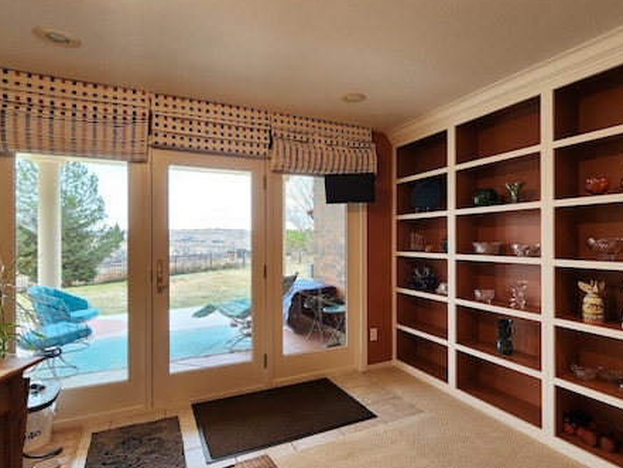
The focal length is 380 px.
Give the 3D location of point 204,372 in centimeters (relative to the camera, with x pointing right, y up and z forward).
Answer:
(-84, -112, 315)

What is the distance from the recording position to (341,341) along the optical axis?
3.67 metres

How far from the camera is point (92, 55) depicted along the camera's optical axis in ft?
7.83

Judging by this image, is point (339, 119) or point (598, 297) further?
point (339, 119)

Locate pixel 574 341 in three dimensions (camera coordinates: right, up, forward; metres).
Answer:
(1.71, -0.70, 2.22)

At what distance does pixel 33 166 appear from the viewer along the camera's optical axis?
2.83m

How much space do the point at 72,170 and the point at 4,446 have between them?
185 centimetres

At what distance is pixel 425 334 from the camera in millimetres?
3254

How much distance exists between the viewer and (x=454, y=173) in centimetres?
294

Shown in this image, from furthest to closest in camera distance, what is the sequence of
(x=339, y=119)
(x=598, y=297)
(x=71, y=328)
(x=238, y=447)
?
(x=339, y=119) > (x=71, y=328) > (x=238, y=447) > (x=598, y=297)

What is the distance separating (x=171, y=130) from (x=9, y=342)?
5.60ft

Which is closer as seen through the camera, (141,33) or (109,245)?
(141,33)

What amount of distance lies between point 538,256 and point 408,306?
1542 millimetres

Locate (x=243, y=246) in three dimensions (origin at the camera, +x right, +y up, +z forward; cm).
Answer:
(-55, -11, 330)

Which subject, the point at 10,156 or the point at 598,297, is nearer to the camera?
the point at 598,297

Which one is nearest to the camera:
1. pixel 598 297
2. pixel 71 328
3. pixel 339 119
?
pixel 598 297

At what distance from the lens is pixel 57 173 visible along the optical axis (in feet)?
9.46

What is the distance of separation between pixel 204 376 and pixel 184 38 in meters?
2.43

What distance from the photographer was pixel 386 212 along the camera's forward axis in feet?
12.3

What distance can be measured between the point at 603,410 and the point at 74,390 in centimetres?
353

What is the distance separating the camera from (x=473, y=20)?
178 cm

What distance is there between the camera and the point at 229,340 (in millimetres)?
3285

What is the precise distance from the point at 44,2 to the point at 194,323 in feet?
7.21
